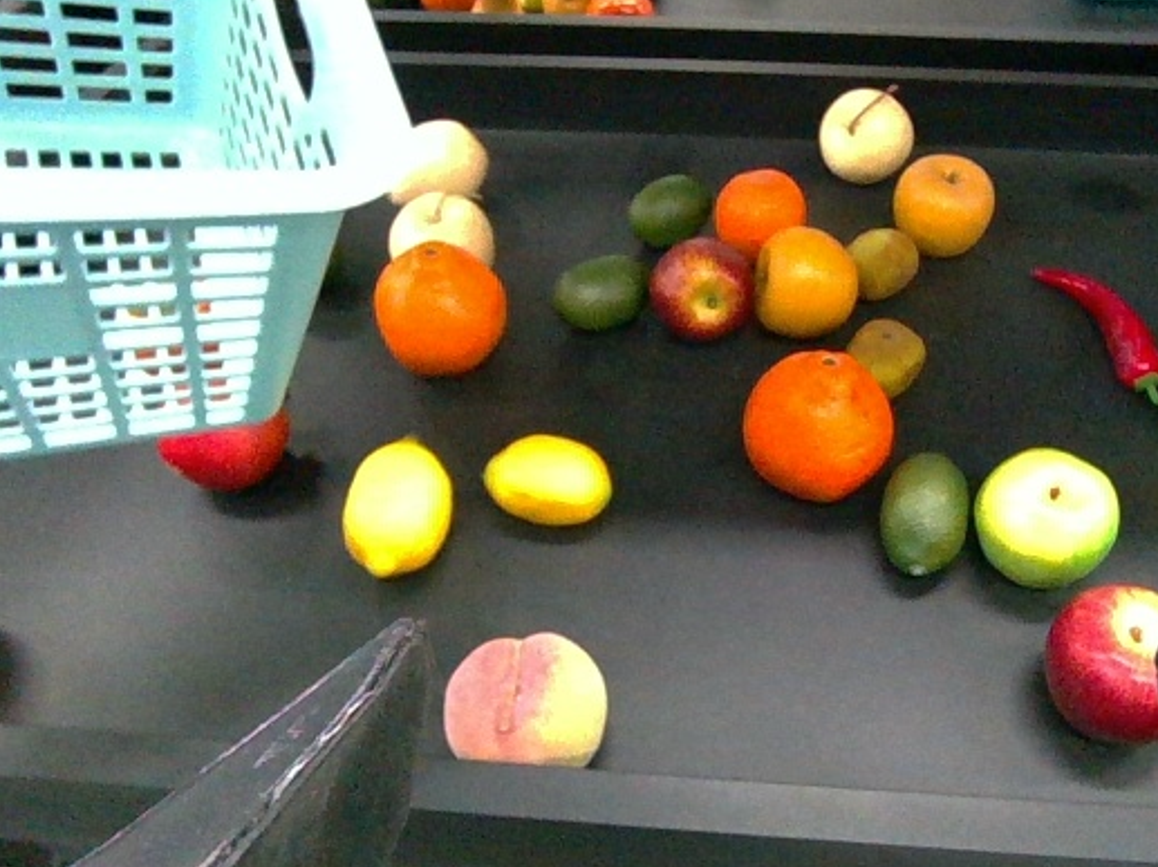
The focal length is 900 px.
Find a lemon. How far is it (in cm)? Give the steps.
Location: (397, 498)
Opposite edges: (397, 442), (397, 574)
Apparent size = 574 - 442 = 132 px
Actual size: about 8.2 cm
Depth = focal length * actual size / apparent size = 900 * 8.2 / 132 = 55.9 cm
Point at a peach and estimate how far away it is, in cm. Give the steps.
Location: (527, 702)
Opposite edges: (444, 698), (605, 698)
Apparent size = 605 - 444 = 161 px
Actual size: about 8.2 cm
Depth = focal length * actual size / apparent size = 900 * 8.2 / 161 = 45.8 cm
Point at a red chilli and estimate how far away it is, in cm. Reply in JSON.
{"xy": [1130, 341], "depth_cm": 67.7}
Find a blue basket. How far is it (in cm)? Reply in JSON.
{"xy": [193, 299], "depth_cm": 31.8}
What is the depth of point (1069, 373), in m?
0.683
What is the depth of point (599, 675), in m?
0.474
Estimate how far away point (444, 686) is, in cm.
51.2
